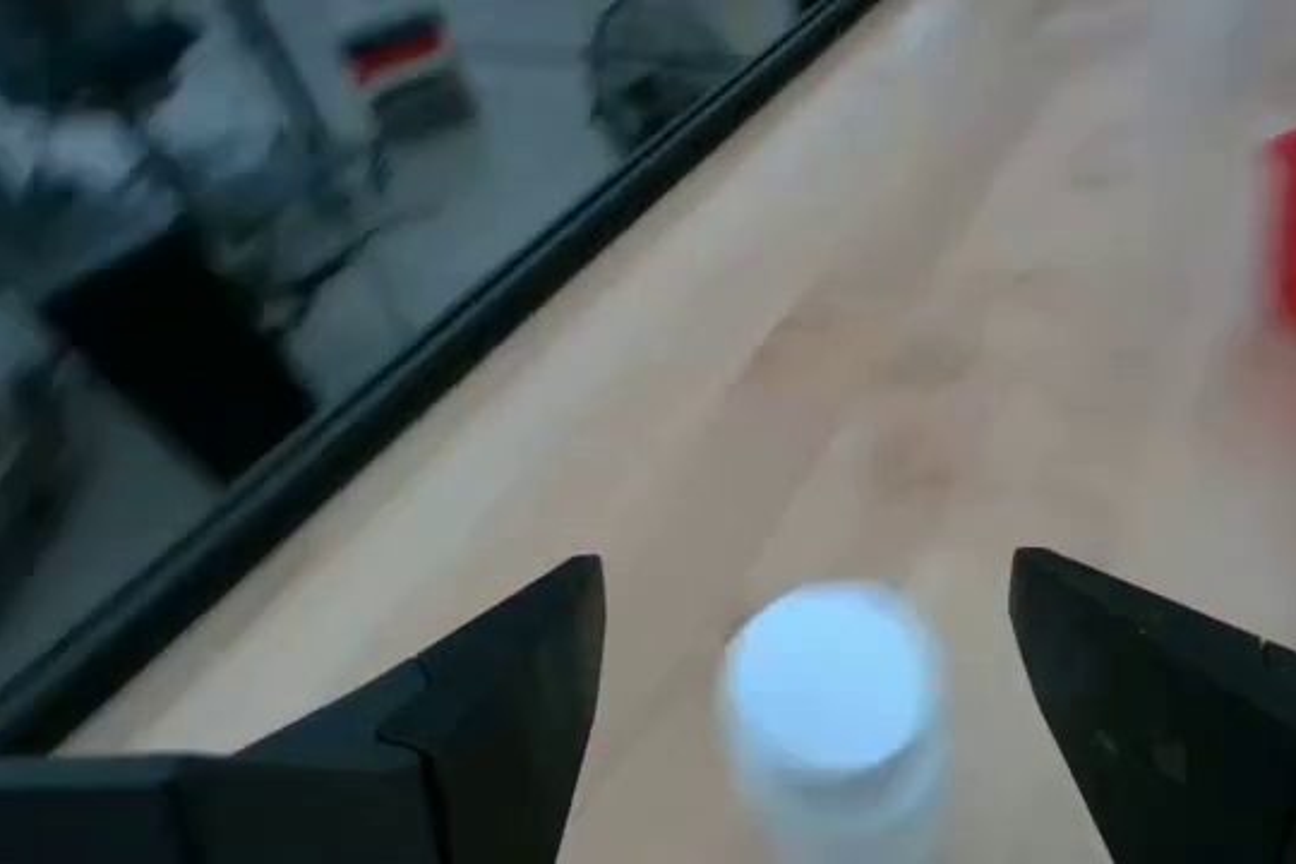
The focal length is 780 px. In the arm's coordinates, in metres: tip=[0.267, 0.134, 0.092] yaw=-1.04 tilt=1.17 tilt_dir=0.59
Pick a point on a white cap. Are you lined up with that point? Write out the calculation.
White cap: pixel (834, 680)
Going straight down, the gripper lands at: (821, 696)
Gap right in the picture: about 0.002 m
Gap up in the picture: about 0.003 m
Picture right, in the arm's axes = (cos(yaw), sin(yaw)) = (cos(-1.04), sin(-1.04)) = (0.506, -0.862)
Picture up, in the arm's axes = (-sin(yaw), cos(yaw)) = (0.862, 0.506)
Move = gap right * picture right + gap up * picture up = 0.002 * (0.506, -0.862) + 0.003 * (0.862, 0.506) = (0.004, 0.000) m
Goal = tip + move = (0.267, 0.134) + (0.004, 0.000) = (0.271, 0.134) m
Length of the move = sqrt(0.004^2 + 0.000^2) = 0.004 m
Lined up (within 0.02 m)? 0.004 < 0.02, so yes
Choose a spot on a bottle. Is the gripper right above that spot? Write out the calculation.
Bottle: pixel (834, 728)
Going straight down, the gripper lands at: (821, 696)
Gap right in the picture: about 0.001 m
Gap up in the picture: about -0.005 m
Picture right, in the arm's axes = (cos(yaw), sin(yaw)) = (cos(-1.04), sin(-1.04)) = (0.506, -0.862)
Picture up, in the arm's axes = (-sin(yaw), cos(yaw)) = (0.862, 0.506)
Move = gap right * picture right + gap up * picture up = 0.001 * (0.506, -0.862) + (-0.005) * (0.862, 0.506) = (-0.004, -0.003) m
Goal = tip + move = (0.267, 0.134) + (-0.004, -0.003) = (0.263, 0.131) m
Length of the move = sqrt((-0.004)^2 + (-0.003)^2) = 0.005 m
Lined up (within 0.02 m)? 0.005 < 0.02, so yes
